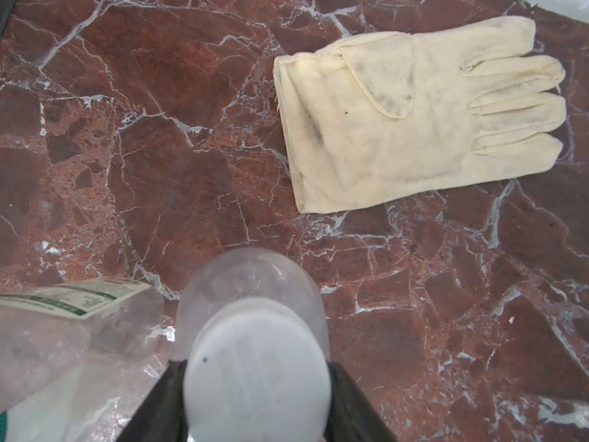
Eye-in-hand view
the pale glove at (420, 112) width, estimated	5.2 in.
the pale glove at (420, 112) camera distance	10.2 in.
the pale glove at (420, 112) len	9.7 in.
